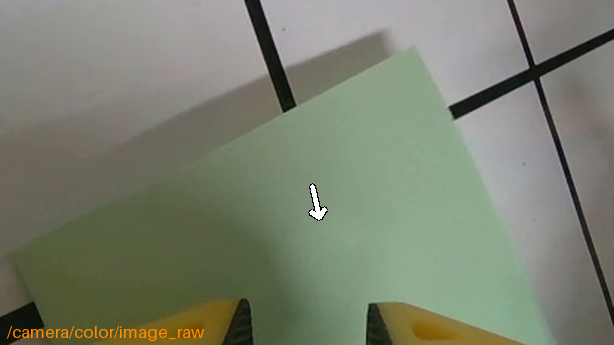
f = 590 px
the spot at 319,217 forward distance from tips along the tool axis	29 millimeters.
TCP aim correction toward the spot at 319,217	2 millimeters right, 1 millimeter up.
